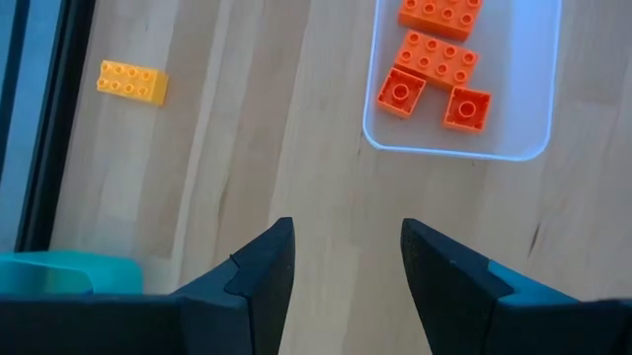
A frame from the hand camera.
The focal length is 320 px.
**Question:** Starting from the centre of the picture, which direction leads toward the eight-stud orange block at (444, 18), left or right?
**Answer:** right

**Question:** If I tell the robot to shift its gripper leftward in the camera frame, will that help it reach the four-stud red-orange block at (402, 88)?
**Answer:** no

